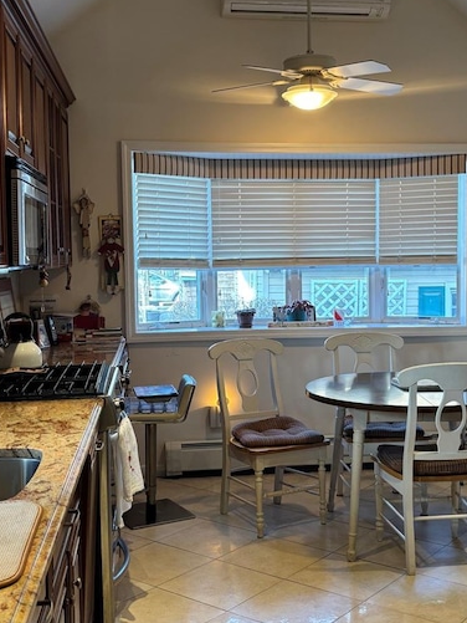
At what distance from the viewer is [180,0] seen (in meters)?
4.69

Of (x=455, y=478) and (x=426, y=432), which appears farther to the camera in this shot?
(x=426, y=432)

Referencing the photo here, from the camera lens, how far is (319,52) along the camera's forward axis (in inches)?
193

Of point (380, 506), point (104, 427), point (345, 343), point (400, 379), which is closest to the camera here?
point (104, 427)

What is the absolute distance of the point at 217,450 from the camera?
4.94 meters

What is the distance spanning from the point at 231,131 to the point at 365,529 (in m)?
2.61

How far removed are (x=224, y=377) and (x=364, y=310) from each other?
1.17 m

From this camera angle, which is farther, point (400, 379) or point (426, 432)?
point (426, 432)

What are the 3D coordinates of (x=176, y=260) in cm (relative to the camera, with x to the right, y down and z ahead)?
(-38, -35, 500)

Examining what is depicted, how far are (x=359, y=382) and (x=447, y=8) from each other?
267cm

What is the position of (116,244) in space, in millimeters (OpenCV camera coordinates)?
(-748, -430, 4739)

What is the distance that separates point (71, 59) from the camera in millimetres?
4652

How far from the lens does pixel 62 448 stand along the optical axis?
2123mm

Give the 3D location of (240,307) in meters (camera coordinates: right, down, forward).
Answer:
(0.05, -0.03, 5.21)

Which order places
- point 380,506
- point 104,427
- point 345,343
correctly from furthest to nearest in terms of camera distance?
point 345,343, point 380,506, point 104,427

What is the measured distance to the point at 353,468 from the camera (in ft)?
11.5

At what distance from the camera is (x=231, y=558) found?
359 cm

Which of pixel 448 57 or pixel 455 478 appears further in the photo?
pixel 448 57

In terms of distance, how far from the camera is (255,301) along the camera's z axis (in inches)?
206

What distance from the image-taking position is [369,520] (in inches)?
163

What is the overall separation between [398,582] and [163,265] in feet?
8.38

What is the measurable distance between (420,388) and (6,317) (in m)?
2.20

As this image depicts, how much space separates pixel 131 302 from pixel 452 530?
2.38 meters
